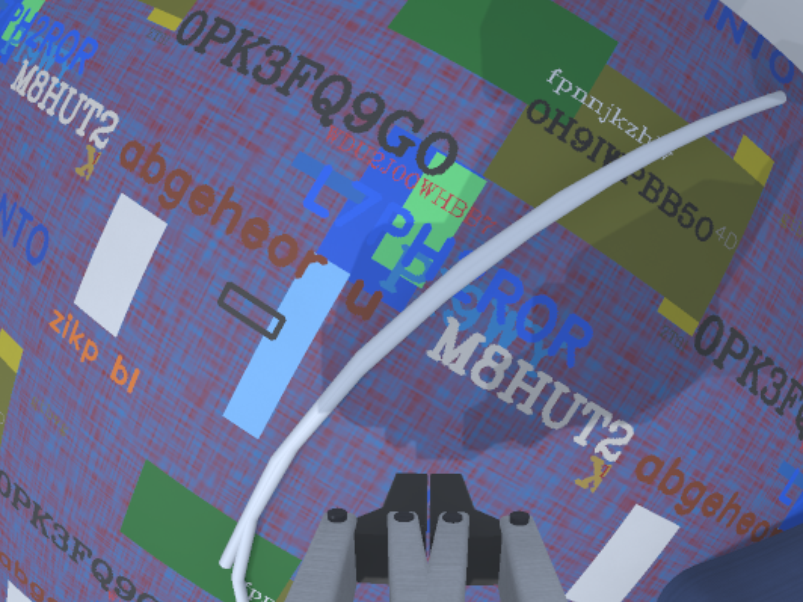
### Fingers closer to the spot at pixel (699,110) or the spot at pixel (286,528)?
The spot at pixel (286,528).

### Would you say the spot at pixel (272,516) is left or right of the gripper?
Left.

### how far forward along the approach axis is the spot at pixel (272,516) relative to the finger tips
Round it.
0.03 meters.

